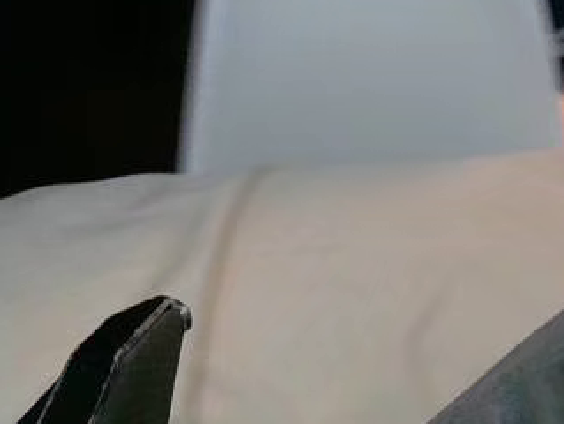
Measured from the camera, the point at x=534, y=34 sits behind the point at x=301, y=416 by 0.173m.
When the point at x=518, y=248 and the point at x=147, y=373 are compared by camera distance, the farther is the point at x=518, y=248.
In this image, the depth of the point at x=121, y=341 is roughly 0.094m.
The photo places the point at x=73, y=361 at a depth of 0.090m.
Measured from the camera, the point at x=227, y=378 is 0.455m away.
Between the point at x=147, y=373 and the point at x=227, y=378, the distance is 0.366m.
